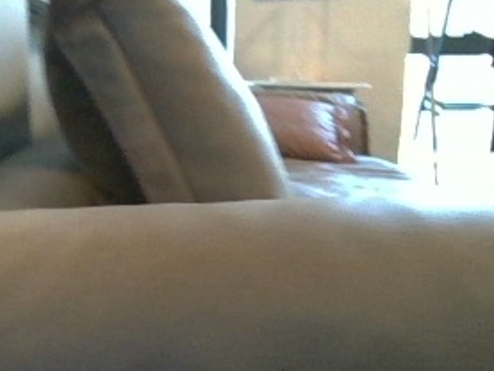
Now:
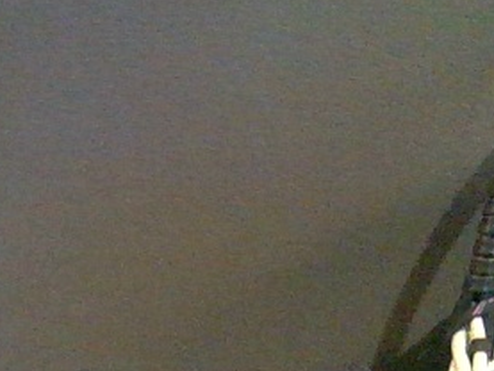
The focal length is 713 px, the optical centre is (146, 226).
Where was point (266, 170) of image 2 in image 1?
out of view
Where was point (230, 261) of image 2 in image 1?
out of view
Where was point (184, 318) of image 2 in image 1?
out of view
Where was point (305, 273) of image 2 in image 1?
out of view
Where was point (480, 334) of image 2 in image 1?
out of view
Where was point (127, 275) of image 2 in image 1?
out of view
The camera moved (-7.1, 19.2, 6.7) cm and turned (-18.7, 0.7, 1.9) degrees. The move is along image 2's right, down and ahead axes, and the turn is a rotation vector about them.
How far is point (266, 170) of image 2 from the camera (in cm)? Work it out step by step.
Same point in image 1: out of view, so can't triangulate
Depth by eye ~ 33.4 cm
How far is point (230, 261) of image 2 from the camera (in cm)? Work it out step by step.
Same point in image 1: out of view, so can't triangulate
Depth by eye ~ 36.1 cm
